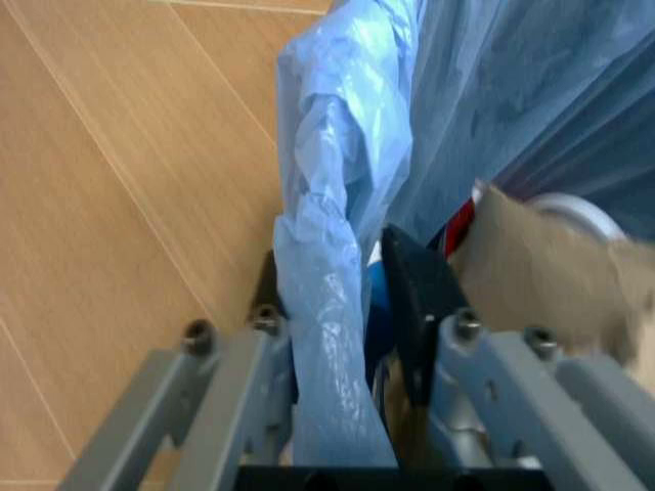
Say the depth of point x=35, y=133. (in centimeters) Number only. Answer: 36.0
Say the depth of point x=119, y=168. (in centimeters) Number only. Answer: 35.8
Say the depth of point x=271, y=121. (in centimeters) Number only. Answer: 38.0
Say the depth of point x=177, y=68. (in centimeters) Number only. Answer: 39.0
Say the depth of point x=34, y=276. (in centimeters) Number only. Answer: 32.5
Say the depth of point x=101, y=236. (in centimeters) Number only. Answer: 33.9
